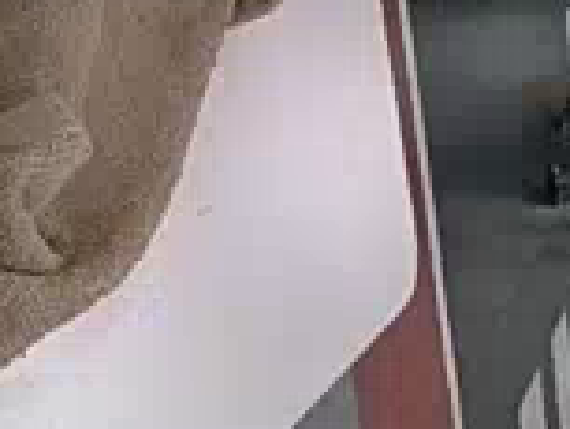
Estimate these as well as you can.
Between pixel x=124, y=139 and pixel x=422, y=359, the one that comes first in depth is pixel x=124, y=139.
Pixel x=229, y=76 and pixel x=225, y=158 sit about 0.042m from each other.
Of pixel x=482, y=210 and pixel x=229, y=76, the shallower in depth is pixel x=229, y=76.
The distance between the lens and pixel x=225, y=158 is 0.404m.
